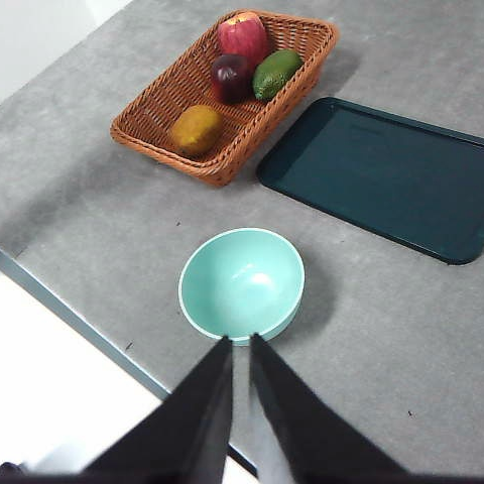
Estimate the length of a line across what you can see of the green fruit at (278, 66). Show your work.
Real size ≈ 7.7 cm
Opposite edges: (254, 95), (293, 50)
Apparent size = √((293 - 254)² + (95 - 50)²) = 60 px
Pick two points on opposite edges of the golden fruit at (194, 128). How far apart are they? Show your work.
Real size ≈ 5.4 cm
Opposite edges: (180, 117), (213, 144)
Apparent size = √((213 - 180)² + (144 - 117)²) = 43 px
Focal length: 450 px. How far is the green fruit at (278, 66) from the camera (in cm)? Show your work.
Distance = focal length · real size / apparent size = 450 · 7.7 / 60 = 57.8 cm
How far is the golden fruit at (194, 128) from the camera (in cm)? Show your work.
Distance = focal length · real size / apparent size = 450 · 5.4 / 43 = 56.5 cm
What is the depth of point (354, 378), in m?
0.400
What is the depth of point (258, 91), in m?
0.587
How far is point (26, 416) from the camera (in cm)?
45.0
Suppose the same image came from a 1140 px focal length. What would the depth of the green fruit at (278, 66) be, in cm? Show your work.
Distance = focal length · real size / apparent size = 1140 · 7.7 / 60 = 146.3 cm
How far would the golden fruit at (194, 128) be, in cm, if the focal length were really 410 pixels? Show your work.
Distance = focal length · real size / apparent size = 410 · 5.4 / 43 = 51.5 cm
